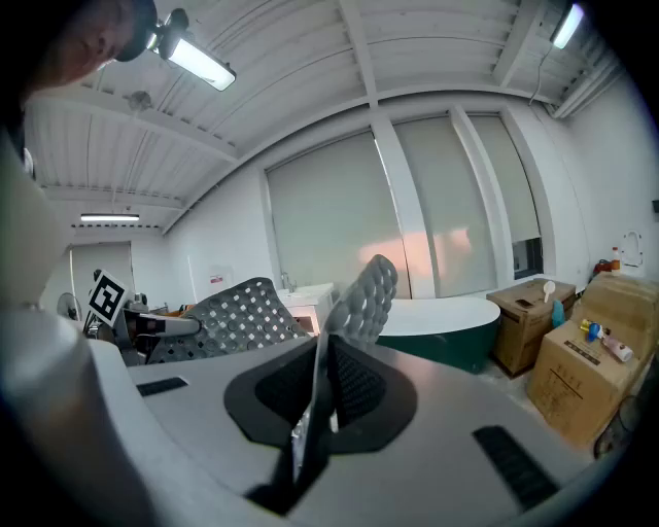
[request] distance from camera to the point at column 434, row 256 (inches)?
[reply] Approximately 57.6 in
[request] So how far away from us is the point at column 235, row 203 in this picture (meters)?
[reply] Approximately 2.082 m
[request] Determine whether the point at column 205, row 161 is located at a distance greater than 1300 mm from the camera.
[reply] Yes
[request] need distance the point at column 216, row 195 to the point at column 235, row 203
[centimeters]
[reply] Approximately 61.5 cm
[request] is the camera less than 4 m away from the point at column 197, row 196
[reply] Yes
